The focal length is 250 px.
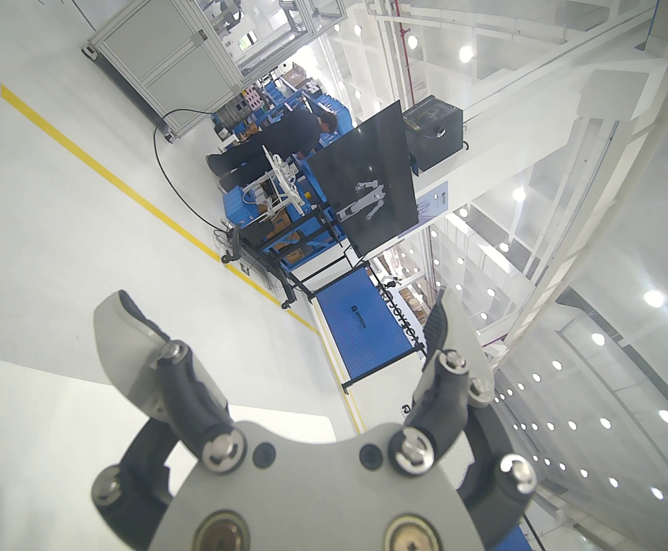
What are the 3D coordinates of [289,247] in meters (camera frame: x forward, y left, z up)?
(2.945, 0.353, 0.378)

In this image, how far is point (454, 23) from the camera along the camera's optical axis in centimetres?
357.6

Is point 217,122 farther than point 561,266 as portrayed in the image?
Yes

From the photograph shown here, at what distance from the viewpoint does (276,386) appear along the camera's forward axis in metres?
1.821

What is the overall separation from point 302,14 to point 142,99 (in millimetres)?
1796

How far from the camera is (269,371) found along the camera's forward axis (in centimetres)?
183.6

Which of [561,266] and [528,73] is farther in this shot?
[561,266]

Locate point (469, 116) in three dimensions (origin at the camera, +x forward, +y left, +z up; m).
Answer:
(3.079, -1.932, 2.100)

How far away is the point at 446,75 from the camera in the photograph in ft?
13.741

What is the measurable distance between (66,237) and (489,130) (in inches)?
162.74

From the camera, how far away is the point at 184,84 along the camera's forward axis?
2156mm

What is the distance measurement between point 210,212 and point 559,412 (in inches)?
335.66

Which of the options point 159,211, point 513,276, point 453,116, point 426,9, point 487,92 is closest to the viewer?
point 159,211

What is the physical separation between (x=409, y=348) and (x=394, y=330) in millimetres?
288

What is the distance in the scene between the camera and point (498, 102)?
2966 millimetres

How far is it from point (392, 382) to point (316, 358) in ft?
3.143

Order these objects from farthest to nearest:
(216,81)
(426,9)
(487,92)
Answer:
(426,9) → (487,92) → (216,81)

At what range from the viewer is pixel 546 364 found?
5.727 metres

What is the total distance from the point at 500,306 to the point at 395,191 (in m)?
5.593

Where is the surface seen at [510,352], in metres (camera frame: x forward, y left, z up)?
(6.663, -5.251, -1.999)

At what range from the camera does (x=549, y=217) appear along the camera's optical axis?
4017mm

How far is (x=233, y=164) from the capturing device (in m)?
3.152

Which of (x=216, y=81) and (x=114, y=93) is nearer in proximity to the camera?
(x=114, y=93)
